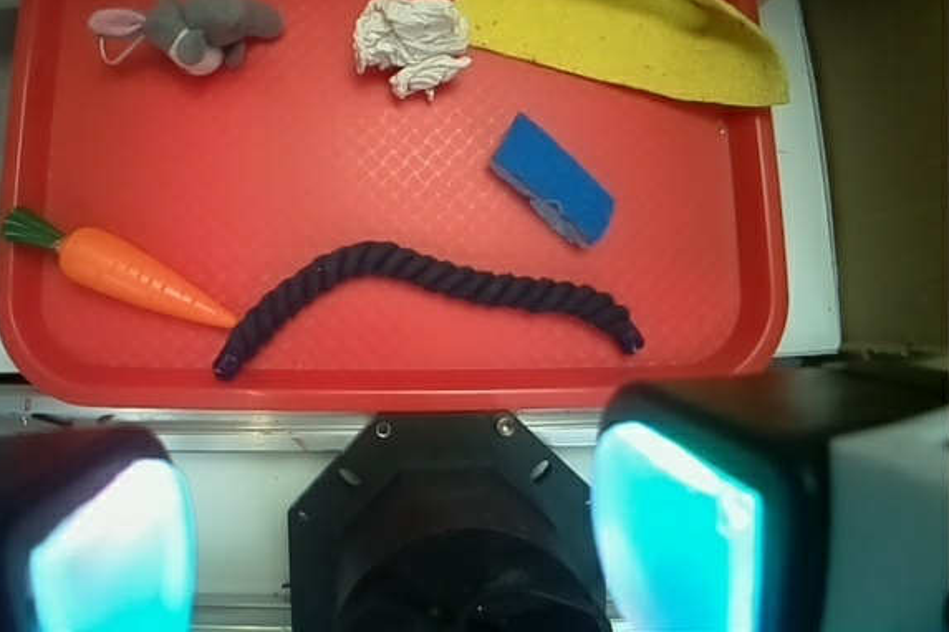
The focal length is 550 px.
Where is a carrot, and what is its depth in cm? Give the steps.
Position in the image: (134, 270)
Edge pixels: (6, 215), (230, 327)
Size in the image = sqrt((230 - 6)^2 + (327 - 215)^2) = 250 px
Physical size ≈ 12.6 cm
Depth = focal length * physical size / size in the image = 550 * 12.6 / 250 = 27.7 cm
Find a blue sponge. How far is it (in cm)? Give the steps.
Position in the image: (555, 181)
Edge pixels: (503, 136), (605, 234)
Size in the image = sqrt((605 - 503)^2 + (234 - 136)^2) = 141 px
Physical size ≈ 7.1 cm
Depth = focal length * physical size / size in the image = 550 * 7.1 / 141 = 27.7 cm
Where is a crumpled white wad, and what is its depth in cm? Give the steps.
Position in the image: (411, 40)
Edge pixels: (353, 42), (467, 48)
Size in the image = sqrt((467 - 353)^2 + (48 - 42)^2) = 114 px
Physical size ≈ 5.4 cm
Depth = focal length * physical size / size in the image = 550 * 5.4 / 114 = 26.1 cm
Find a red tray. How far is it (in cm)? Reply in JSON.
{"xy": [391, 391], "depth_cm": 26.0}
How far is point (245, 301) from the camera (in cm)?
27.6
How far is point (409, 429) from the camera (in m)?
0.257
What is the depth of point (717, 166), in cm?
28.6
